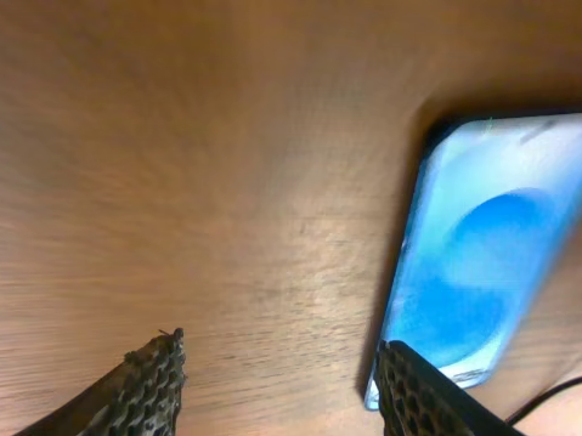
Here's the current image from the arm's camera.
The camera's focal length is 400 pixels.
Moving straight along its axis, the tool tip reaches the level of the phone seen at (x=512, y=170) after 4.4 centimetres.
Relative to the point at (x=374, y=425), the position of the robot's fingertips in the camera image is higher.
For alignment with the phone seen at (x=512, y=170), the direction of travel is right.
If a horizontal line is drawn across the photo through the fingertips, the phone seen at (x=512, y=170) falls above it.
